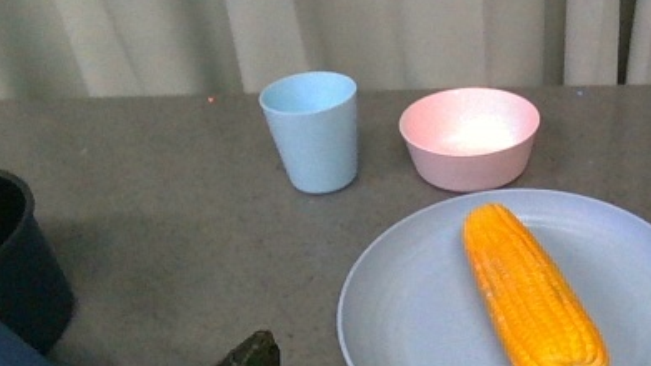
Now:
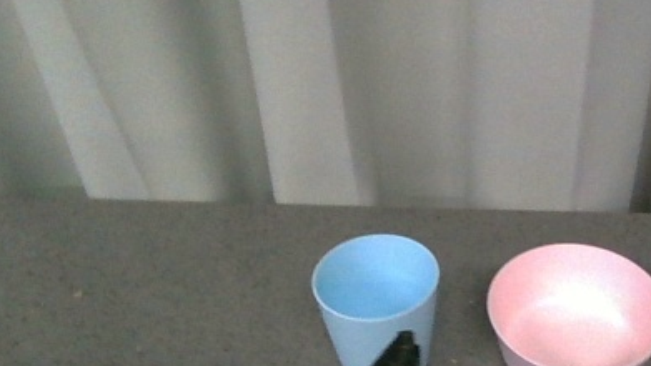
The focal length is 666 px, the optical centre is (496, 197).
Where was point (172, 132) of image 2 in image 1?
[157, 32]
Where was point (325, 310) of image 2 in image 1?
[267, 111]
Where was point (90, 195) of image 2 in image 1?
[93, 94]
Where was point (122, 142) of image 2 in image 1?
[117, 43]
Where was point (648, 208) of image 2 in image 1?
[556, 88]
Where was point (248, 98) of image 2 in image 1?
[218, 4]
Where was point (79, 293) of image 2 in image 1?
[84, 150]
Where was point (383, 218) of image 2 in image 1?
hidden
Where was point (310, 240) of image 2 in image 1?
hidden
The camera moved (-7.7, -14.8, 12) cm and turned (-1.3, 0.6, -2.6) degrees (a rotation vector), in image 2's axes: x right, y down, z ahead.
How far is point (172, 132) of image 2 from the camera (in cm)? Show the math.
Same point in image 1: (157, 32)
Lens distortion: small
Corrected for the turn = (157, 32) rotated by (1.3, -0.6, 2.6) degrees = (154, -1)
Disparity in y = -1 − 132 = -133 px
Pixels from centre = -1 − 197 = -198 px
Depth = (focal length × move down − pixels from centre × move ahead) ÷ disparity = (666 × (-14.8) − (-198) × 12) ÷ (-133) = (-9856.8 − (-2376)) ÷ (-133) = -7480.8 ÷ (-133) = 56.2 cm
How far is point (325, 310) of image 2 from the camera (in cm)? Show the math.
Same point in image 1: (267, 111)
Lens distortion: small
Corrected for the turn = (267, 111) rotated by (1.3, -0.6, 2.6) degrees = (263, 85)
Disparity in y = 85 − 310 = -225 px
Pixels from centre = 85 − 197 = -112 px
Depth = (focal length × move down − pixels from centre × move ahead) ÷ disparity = (666 × (-14.8) − (-112) × 12) ÷ (-225) = (-9856.8 − (-1344)) ÷ (-225) = -8512.8 ÷ (-225) = 37.8 cm
